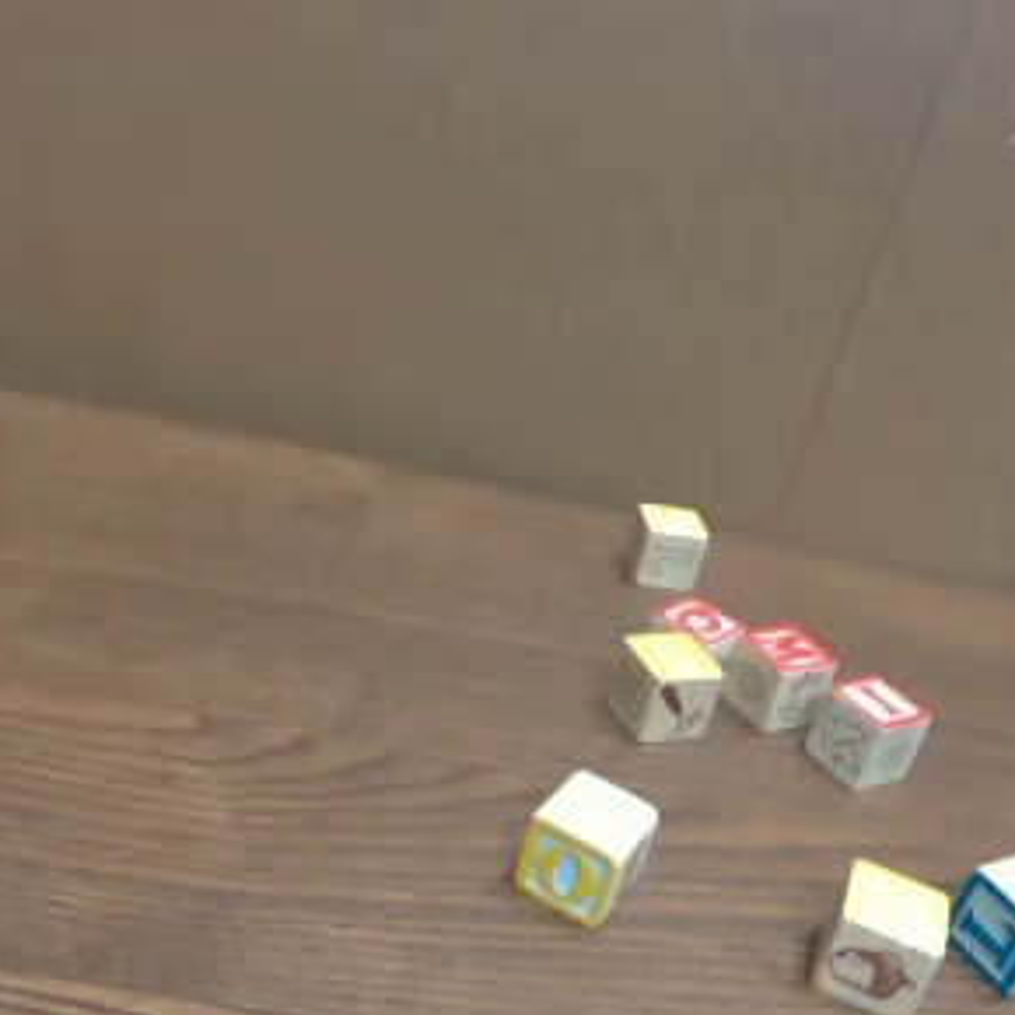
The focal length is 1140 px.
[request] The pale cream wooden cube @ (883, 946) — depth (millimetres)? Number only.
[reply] 324
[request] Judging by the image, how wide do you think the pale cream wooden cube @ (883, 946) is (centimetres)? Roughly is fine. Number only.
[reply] 3
